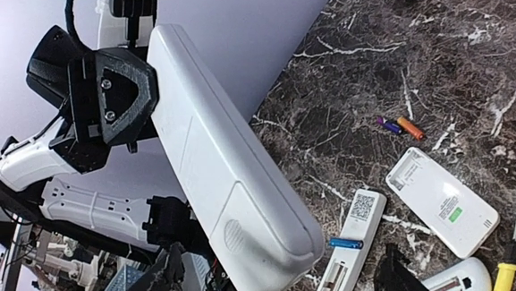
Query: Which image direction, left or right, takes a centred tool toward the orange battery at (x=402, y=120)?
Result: right
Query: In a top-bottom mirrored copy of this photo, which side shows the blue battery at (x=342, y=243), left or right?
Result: right
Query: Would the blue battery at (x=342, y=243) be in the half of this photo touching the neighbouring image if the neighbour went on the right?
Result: yes
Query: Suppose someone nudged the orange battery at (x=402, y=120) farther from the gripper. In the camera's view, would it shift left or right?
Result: right
